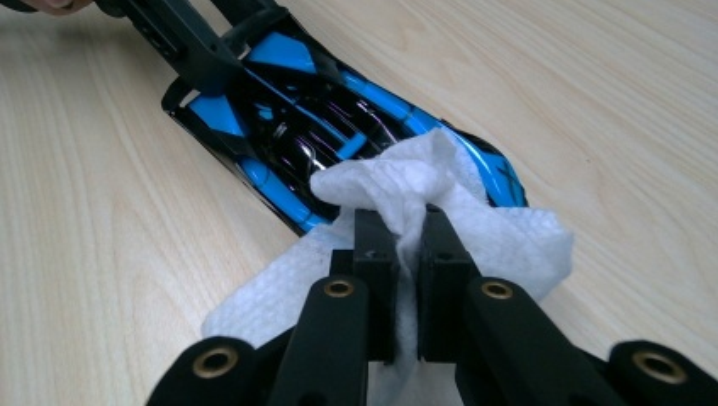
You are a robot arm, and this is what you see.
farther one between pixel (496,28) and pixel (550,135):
Pixel (496,28).
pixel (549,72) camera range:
198 mm.
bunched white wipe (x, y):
(399,191)
